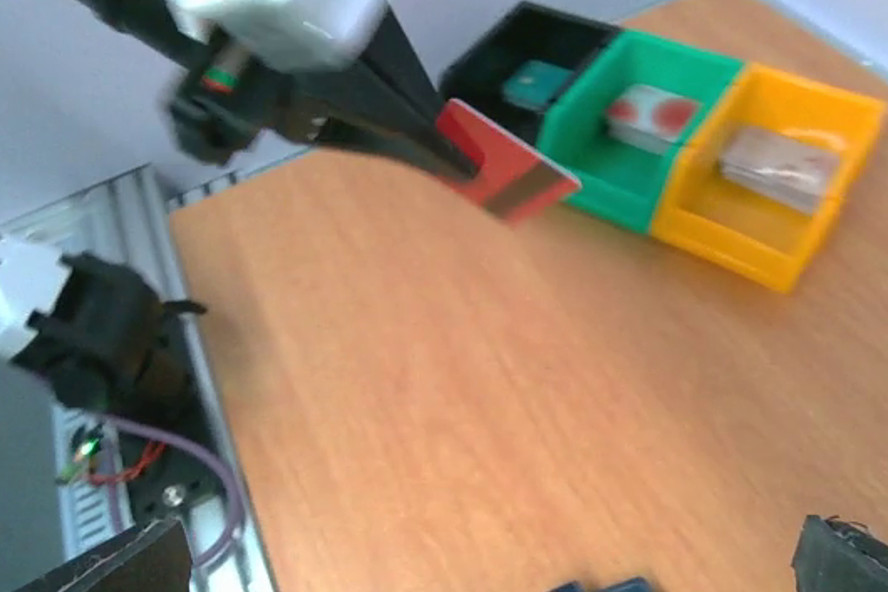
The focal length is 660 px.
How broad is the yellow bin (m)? around 0.122 m
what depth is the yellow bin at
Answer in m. around 0.578 m
